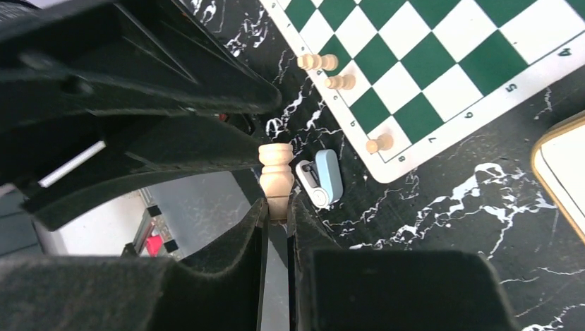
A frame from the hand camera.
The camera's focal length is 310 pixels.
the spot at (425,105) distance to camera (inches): 11
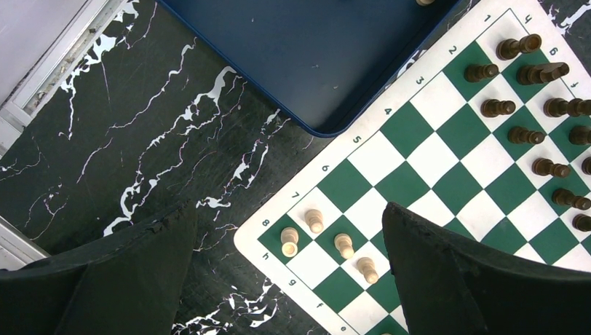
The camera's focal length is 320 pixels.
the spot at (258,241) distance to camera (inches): 12
